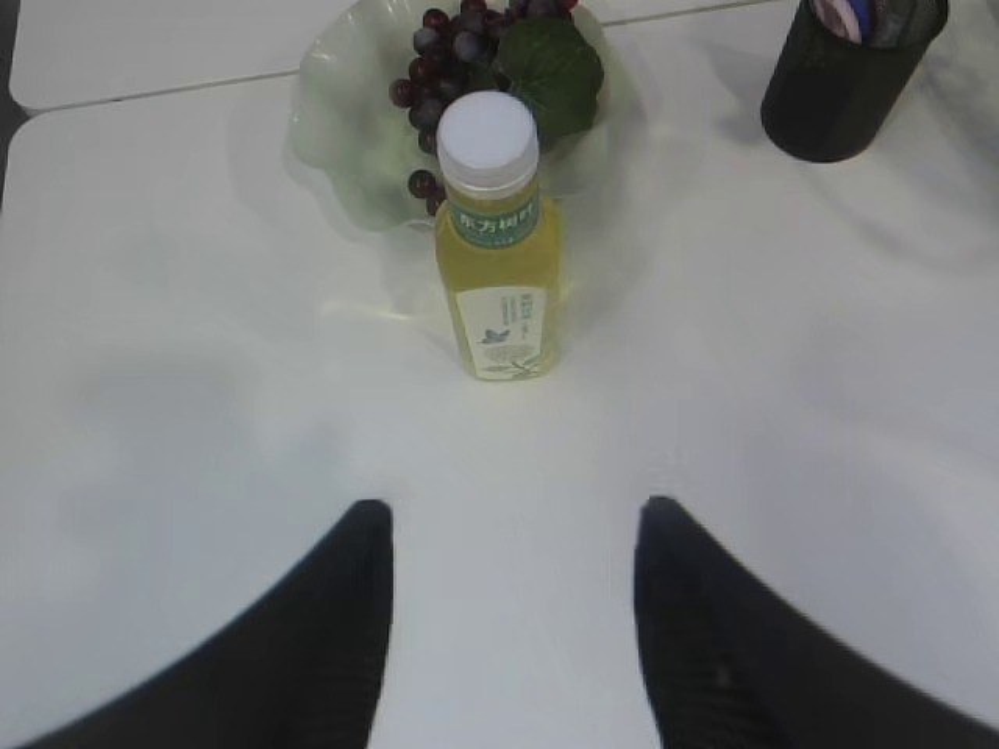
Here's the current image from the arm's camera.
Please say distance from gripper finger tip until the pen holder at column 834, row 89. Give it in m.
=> 0.447 m
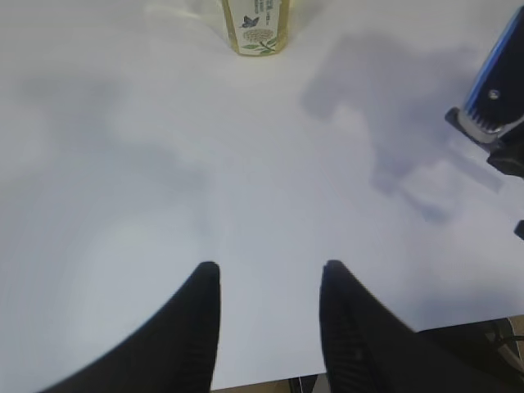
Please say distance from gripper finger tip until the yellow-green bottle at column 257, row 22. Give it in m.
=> 0.296 m
